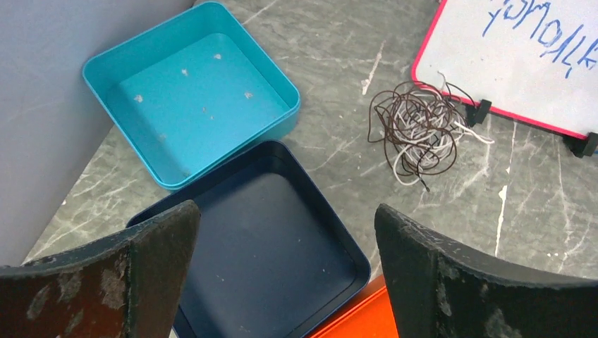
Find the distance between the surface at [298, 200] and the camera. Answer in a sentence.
From the viewpoint of this photo, the surface at [298, 200] is 36.8 cm away.
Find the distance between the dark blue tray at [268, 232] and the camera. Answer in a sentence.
From the viewpoint of this photo, the dark blue tray at [268, 232] is 35.2 cm away.
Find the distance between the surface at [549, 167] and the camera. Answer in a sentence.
From the viewpoint of this photo, the surface at [549, 167] is 42.6 cm away.
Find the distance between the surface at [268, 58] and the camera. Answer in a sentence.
From the viewpoint of this photo, the surface at [268, 58] is 36.3 cm away.
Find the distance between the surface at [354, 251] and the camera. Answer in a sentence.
From the viewpoint of this photo, the surface at [354, 251] is 32.8 cm away.
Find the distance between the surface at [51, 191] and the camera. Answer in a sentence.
From the viewpoint of this photo, the surface at [51, 191] is 33.5 cm away.
